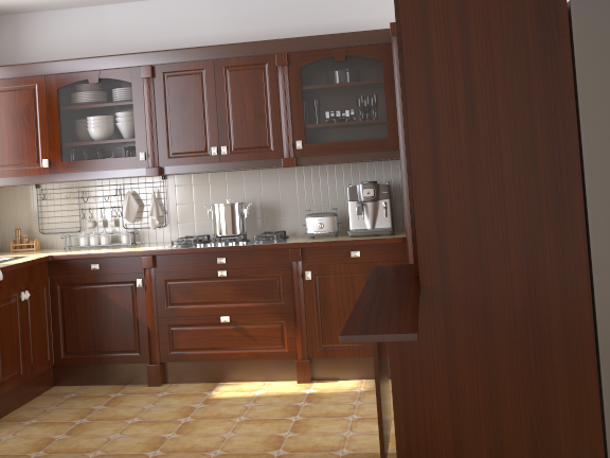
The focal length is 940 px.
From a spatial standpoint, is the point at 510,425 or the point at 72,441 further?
the point at 72,441

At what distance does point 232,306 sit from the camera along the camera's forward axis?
5613mm

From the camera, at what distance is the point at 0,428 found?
4.86 m

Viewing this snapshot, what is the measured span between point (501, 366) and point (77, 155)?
3.36m

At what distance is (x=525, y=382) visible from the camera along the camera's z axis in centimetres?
334

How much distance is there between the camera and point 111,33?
6184 millimetres

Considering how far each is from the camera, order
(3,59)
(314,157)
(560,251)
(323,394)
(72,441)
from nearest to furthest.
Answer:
(560,251) < (72,441) < (323,394) < (314,157) < (3,59)

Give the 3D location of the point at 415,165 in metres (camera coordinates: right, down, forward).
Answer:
(0.39, -0.22, 3.33)

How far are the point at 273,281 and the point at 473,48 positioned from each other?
2.59 meters

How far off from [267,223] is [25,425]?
2.03 metres

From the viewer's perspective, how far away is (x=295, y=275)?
18.1 feet

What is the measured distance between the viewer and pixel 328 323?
18.2ft

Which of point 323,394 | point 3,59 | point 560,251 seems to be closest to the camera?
point 560,251

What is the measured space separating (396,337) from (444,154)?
1.06m

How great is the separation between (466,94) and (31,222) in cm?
393

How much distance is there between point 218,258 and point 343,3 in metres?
1.84

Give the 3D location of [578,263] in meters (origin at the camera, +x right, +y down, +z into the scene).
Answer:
(0.92, 0.11, 3.29)

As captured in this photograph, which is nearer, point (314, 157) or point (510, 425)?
point (510, 425)

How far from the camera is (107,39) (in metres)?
6.19

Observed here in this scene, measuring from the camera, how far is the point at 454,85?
3.30 metres

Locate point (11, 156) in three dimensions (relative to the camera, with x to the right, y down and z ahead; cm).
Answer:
(-188, -46, 585)

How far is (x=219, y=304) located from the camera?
5.63 m

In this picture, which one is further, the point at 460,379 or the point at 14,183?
the point at 14,183
